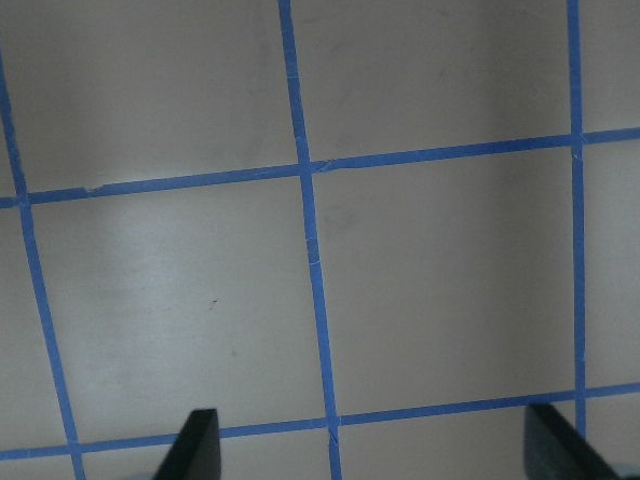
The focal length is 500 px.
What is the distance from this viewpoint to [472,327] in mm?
462

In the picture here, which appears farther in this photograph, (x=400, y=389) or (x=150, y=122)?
(x=400, y=389)

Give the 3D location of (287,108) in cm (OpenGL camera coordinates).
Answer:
(-2.8, 11.2, -42.8)

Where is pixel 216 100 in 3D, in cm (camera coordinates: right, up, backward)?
(-8.8, 11.8, -42.7)

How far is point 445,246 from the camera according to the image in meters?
0.45

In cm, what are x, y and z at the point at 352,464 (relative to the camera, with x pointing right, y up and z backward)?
(3.1, -21.7, -48.7)

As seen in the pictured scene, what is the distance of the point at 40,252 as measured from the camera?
0.45 metres

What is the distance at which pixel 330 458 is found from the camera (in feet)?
1.59

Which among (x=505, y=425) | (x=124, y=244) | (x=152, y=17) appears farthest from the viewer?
(x=505, y=425)

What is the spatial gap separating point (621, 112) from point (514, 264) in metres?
0.16

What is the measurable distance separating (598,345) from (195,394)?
0.38 m

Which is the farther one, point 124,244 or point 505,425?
point 505,425

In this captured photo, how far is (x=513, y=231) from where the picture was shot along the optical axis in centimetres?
44.6

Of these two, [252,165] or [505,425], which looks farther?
[505,425]

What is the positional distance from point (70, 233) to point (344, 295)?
0.815 feet

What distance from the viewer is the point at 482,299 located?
0.46 metres

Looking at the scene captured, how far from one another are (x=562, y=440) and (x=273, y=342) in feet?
1.19

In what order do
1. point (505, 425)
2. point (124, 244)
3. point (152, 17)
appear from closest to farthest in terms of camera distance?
point (152, 17) < point (124, 244) < point (505, 425)

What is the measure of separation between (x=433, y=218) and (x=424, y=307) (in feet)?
0.27

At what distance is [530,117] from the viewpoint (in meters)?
0.43

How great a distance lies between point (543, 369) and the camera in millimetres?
470

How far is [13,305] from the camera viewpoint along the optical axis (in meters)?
0.46

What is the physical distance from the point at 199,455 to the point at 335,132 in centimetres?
34.2
